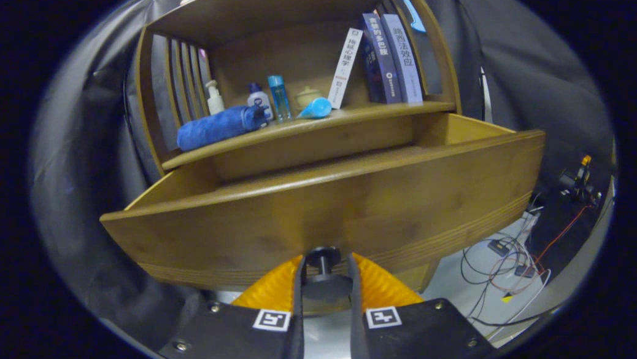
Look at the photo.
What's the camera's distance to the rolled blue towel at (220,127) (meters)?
Along the camera's viewing axis, the rolled blue towel at (220,127) is 0.326 meters out.
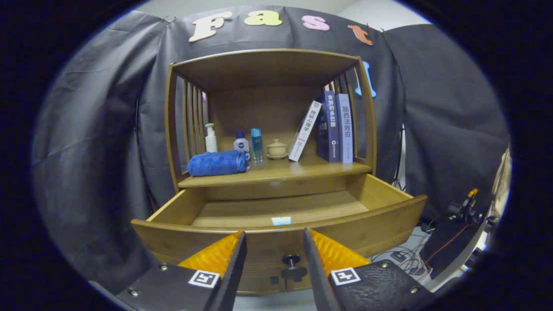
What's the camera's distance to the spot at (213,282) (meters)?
Along the camera's viewing axis, the spot at (213,282) is 0.053 meters out.
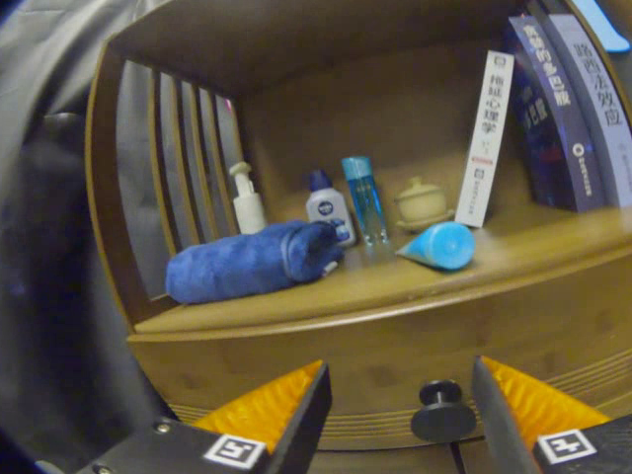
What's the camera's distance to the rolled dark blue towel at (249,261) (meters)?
Along the camera's viewing axis, the rolled dark blue towel at (249,261) is 0.289 meters out.
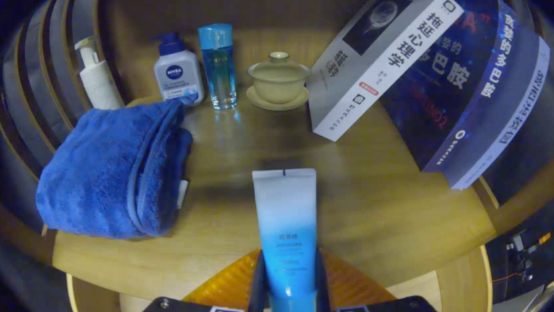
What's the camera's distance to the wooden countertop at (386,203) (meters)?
Along the camera's viewing axis, the wooden countertop at (386,203) is 0.189 meters out.
